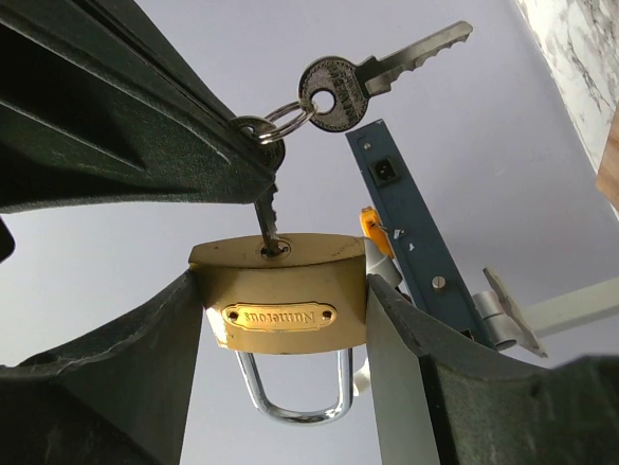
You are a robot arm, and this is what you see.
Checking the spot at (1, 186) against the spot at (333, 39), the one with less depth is the spot at (1, 186).
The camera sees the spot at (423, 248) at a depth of thirty-six centimetres.
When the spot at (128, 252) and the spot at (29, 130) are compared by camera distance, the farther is the spot at (128, 252).
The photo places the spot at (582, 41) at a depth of fifty-one centimetres.
